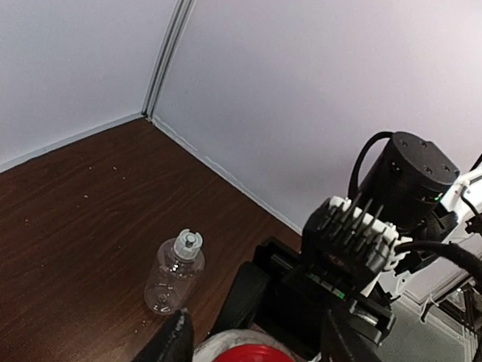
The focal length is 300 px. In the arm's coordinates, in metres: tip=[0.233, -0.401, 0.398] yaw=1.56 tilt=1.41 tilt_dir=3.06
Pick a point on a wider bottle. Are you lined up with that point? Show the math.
Wider bottle: pixel (173, 275)
Going straight down, the gripper lands: below the picture
Error right in the picture ~ -0.010 m
Error up in the picture ~ 0.179 m
Picture right, in the arm's axes = (cos(yaw), sin(yaw)) = (cos(1.56), sin(1.56)) = (0.011, 1.000)
Picture up, in the arm's axes = (-sin(yaw), cos(yaw)) = (-1.000, 0.011)
Move = error right * picture right + error up * picture up = -0.010 * (0.011, 1.000) + 0.179 * (-1.000, 0.011) = (-0.179, -0.008) m
New position = tip + move = (0.233, -0.401) + (-0.179, -0.008) = (0.054, -0.409) m
Length of the move = sqrt((-0.179)**2 + (-0.008)**2) = 0.179 m
Lined up (within 0.02 m)? 0.179 >= 0.02, so no
